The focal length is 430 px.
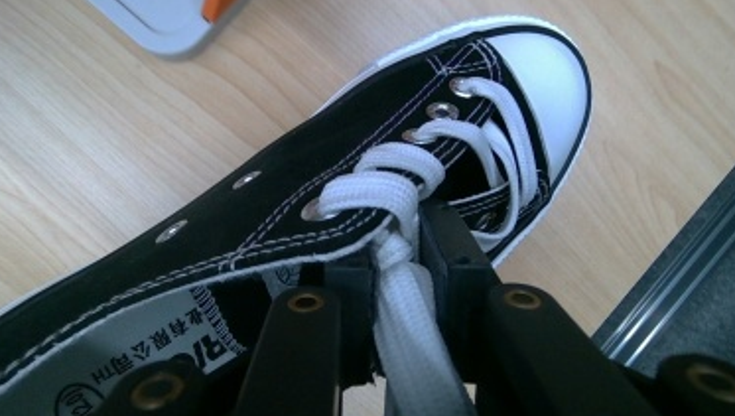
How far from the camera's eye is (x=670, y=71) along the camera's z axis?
252 millimetres

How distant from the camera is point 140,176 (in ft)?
0.703

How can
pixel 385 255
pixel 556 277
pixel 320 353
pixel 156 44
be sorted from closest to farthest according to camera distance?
pixel 320 353 → pixel 385 255 → pixel 156 44 → pixel 556 277

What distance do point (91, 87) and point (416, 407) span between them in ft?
0.734

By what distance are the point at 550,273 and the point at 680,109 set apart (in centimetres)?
12.4

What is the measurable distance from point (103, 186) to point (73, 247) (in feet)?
0.112

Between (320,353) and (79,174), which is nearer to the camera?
(320,353)

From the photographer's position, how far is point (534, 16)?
0.239 m

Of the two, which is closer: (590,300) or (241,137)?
(241,137)

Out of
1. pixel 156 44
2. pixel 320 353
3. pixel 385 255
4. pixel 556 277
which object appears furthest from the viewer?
pixel 556 277

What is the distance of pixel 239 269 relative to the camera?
83mm

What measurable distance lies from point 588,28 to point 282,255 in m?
0.240

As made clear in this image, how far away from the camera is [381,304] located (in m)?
0.084

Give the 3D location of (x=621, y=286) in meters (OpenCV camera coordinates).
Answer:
(0.148, 0.046, 0.254)

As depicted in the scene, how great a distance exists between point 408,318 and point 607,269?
21.8 centimetres

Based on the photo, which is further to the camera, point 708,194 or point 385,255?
point 708,194

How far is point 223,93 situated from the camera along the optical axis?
218mm

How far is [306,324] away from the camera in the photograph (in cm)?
6.7

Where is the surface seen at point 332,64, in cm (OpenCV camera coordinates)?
(-1.9, -7.6, 22.5)

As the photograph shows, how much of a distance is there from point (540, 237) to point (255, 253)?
0.202m

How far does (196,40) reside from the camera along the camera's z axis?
20.2cm

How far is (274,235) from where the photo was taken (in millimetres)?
88

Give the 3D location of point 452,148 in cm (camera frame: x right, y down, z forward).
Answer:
(2.5, -1.8, 12.8)
